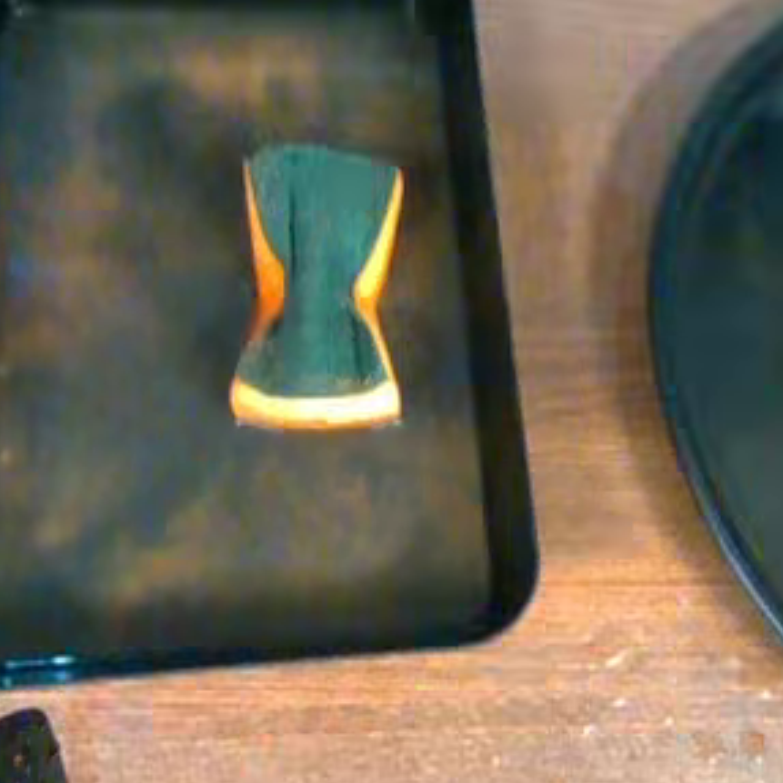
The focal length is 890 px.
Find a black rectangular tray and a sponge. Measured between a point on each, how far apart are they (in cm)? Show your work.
Black rectangular tray: at (115, 533), depth ≈ 28.9 cm
Sponge: at (317, 383), depth ≈ 28.4 cm
Difference in the image plane ≈ 8.3 cm
Depth difference = 28.9 - 28.4 = 0.5 cm
Straight-line distance = sqrt(difference in the image plane^2 + depth difference^2) = sqrt(8.3^2 + 0.5^2) = 8.3 cm
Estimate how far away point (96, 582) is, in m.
0.284
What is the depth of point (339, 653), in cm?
28.4
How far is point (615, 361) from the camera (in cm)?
33.5
